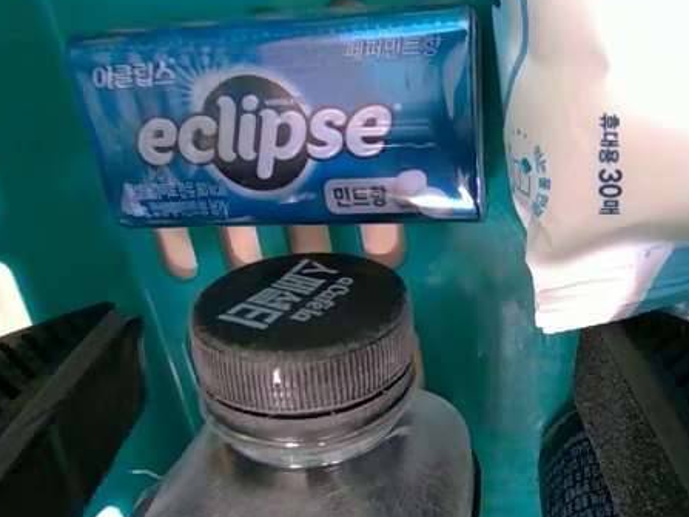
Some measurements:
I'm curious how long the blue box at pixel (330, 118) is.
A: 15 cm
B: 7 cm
B
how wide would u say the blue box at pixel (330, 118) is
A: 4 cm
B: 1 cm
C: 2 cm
A
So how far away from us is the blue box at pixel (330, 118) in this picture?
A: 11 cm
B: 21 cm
A
